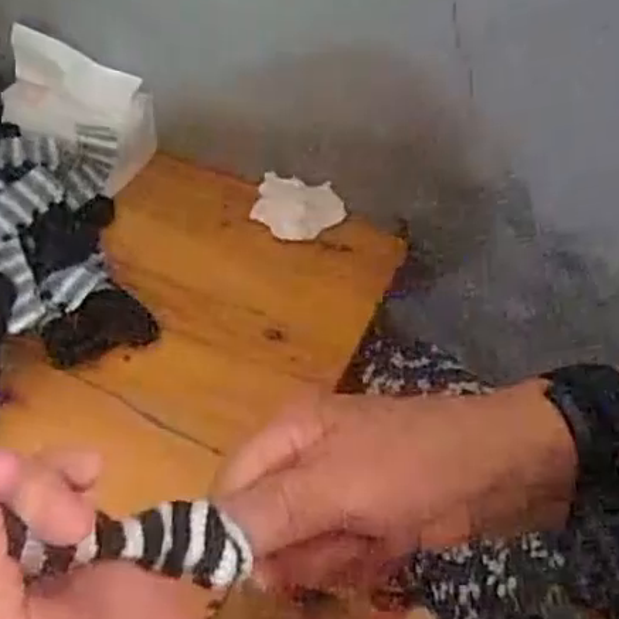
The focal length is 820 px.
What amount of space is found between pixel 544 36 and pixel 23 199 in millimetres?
408

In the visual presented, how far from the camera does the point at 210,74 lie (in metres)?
0.70

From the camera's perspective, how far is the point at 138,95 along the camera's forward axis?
2.387ft

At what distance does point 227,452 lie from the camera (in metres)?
0.61

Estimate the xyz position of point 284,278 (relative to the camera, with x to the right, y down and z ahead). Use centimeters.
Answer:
(-2.2, -2.7, 69.8)

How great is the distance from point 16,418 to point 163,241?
0.20 meters

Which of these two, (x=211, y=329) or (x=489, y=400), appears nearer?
(x=489, y=400)

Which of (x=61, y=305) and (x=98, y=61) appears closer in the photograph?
(x=61, y=305)

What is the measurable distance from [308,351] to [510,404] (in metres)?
0.33

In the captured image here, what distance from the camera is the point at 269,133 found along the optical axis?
74.7 cm

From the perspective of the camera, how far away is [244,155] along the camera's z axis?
777mm

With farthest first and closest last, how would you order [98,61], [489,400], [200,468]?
[98,61] → [200,468] → [489,400]

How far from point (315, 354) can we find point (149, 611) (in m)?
0.39

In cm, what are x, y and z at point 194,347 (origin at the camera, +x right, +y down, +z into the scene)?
(-9.0, 2.9, 64.8)

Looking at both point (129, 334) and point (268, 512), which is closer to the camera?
point (268, 512)

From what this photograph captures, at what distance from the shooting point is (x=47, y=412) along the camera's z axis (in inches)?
24.05

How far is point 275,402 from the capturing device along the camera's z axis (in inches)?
24.65

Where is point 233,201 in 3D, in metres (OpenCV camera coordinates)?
(-0.071, -0.100, 0.750)

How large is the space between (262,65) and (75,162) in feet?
0.61

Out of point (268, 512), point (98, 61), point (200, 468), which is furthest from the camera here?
point (98, 61)

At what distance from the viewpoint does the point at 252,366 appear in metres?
0.64

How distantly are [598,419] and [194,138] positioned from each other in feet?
1.76

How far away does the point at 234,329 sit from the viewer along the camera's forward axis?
66.1 centimetres
